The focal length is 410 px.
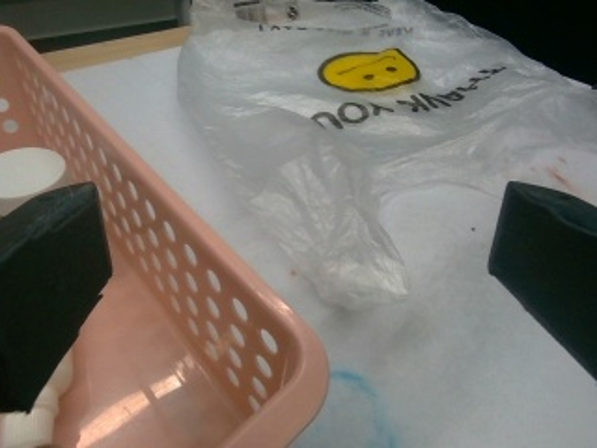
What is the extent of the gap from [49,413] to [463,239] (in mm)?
249

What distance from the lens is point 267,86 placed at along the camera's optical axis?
0.392 meters

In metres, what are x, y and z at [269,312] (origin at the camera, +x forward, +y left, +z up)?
(0.122, 0.009, -0.027)

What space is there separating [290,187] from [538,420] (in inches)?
7.65

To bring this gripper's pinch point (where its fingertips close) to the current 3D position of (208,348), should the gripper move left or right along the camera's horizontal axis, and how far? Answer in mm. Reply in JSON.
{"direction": "left", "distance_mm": 40}

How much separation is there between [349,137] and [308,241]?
127 millimetres

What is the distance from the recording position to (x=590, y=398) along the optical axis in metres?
0.207

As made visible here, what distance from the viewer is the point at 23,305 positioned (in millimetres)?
59

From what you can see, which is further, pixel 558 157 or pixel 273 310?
pixel 558 157

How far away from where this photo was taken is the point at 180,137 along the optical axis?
321mm

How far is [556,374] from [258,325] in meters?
0.175

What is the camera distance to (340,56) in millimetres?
455

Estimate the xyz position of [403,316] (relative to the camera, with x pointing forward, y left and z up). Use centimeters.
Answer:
(22.7, -5.8, -5.1)

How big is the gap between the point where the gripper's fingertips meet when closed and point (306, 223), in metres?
0.162

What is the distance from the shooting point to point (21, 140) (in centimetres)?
27.5

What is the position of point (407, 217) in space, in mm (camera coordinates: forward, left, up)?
(284, -75, 4)

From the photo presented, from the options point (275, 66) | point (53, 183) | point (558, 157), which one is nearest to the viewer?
point (53, 183)

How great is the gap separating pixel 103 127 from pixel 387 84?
0.321 meters

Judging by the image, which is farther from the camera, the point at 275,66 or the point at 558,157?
the point at 275,66

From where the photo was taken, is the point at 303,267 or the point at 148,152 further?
the point at 148,152

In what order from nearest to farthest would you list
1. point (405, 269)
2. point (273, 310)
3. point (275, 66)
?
point (273, 310)
point (405, 269)
point (275, 66)

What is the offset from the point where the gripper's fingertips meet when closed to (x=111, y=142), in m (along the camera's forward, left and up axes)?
(0.061, 0.080, 0.030)

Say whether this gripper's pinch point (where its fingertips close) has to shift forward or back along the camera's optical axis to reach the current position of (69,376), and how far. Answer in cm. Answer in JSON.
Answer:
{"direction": "forward", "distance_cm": 5.6}

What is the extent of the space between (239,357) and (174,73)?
1.092 feet

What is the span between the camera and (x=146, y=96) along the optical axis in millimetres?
360

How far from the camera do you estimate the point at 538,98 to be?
426 mm

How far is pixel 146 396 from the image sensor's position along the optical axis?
175mm
